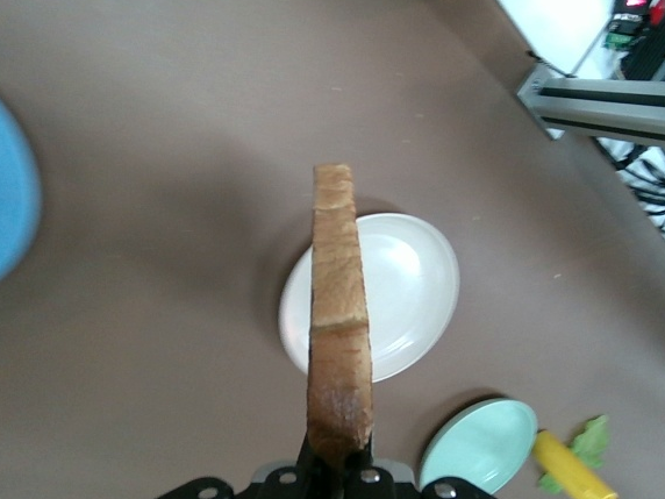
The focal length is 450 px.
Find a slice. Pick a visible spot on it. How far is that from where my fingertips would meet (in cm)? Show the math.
Where the fingertips would meet: at (339, 441), depth: about 16.4 cm
Slice: at (338, 379), depth: about 13.0 cm
Forward = object depth - fingertip depth = 13.0 - 16.4 = -3.4 cm
Right of the fingertips: about 0.2 cm
Down from the fingertips: about -3.1 cm
Total distance = sqrt(forward^2 + right^2 + down^2) = sqrt((-3.4)^2 + 0.2^2 + (-3.1)^2) = 4.6 cm
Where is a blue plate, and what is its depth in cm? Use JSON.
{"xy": [481, 447], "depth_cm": 69.2}
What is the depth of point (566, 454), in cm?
72.7
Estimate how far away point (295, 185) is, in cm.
42.0
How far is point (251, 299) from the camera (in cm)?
44.7
